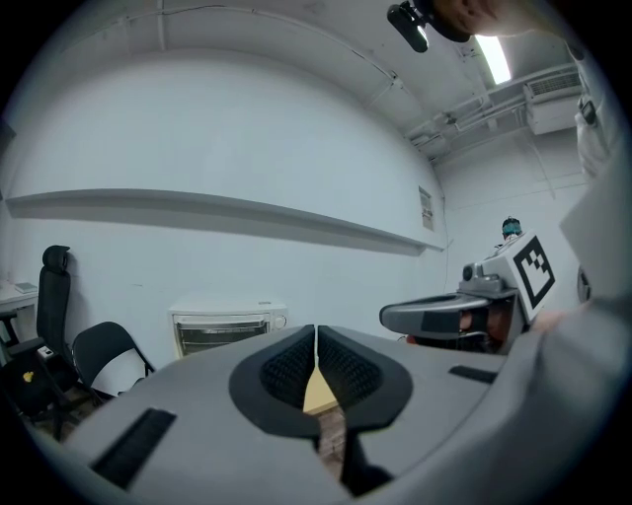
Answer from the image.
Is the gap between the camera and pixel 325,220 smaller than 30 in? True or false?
false

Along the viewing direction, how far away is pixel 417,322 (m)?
0.112 m

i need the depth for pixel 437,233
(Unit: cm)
192.2 cm

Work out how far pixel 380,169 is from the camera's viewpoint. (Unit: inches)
51.3 in

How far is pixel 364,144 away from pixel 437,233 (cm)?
174.3 cm

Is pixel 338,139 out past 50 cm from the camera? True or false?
true

